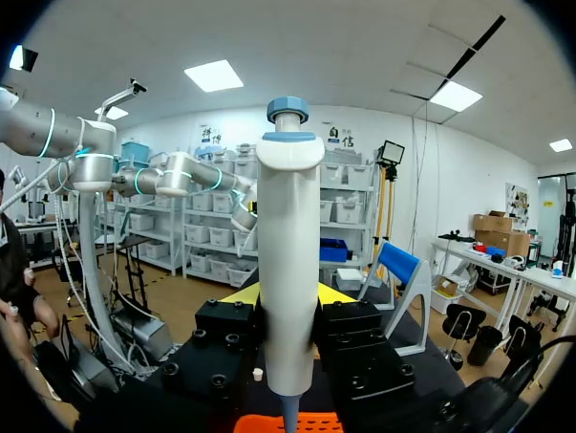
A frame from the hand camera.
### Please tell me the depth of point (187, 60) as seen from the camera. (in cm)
About 153.6 centimetres

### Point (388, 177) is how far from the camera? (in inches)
About 81.0 inches

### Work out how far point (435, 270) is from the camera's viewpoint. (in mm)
About 2445 millimetres

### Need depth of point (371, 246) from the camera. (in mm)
About 2086 millimetres

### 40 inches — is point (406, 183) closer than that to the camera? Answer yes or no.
No

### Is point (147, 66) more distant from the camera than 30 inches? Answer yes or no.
Yes

